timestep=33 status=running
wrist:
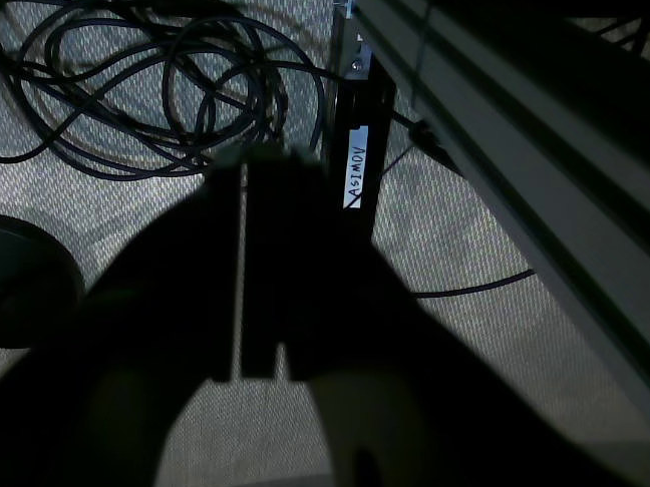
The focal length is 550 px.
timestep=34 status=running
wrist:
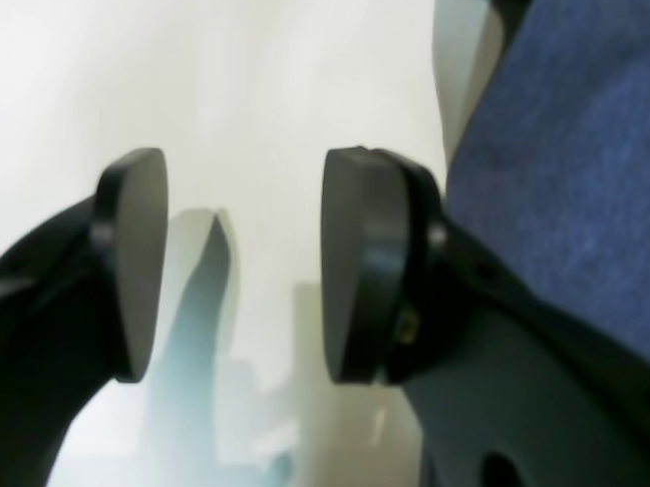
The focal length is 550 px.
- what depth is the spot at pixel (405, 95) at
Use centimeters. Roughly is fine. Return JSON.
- {"answer_cm": 20}
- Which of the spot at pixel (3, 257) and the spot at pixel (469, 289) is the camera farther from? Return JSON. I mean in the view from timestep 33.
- {"answer": "spot at pixel (469, 289)"}
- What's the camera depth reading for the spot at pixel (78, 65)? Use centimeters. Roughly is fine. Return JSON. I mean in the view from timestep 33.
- {"answer_cm": 52}
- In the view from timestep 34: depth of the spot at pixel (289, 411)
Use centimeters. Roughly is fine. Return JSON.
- {"answer_cm": 19}
